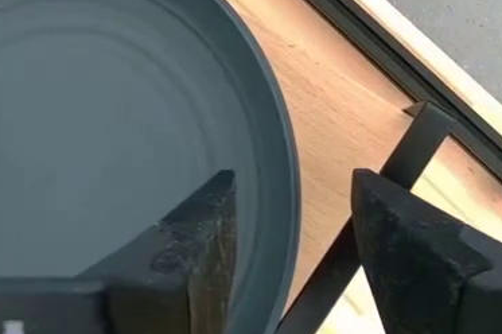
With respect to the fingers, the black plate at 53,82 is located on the left.
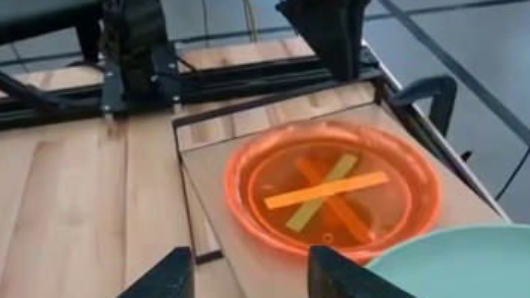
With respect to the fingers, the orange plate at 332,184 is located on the right.
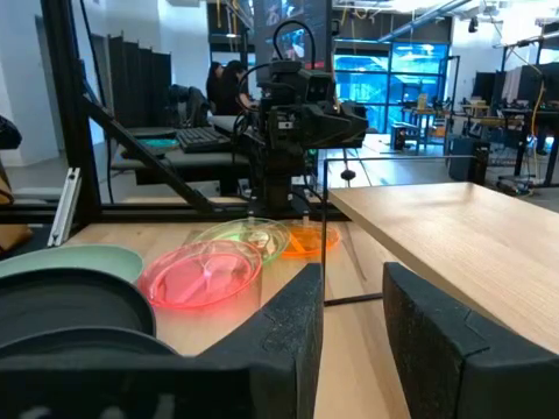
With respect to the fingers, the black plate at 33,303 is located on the left.
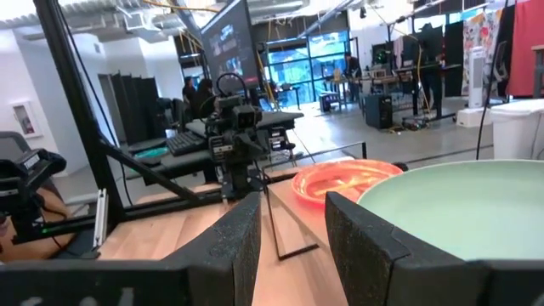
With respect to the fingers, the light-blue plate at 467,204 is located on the right.
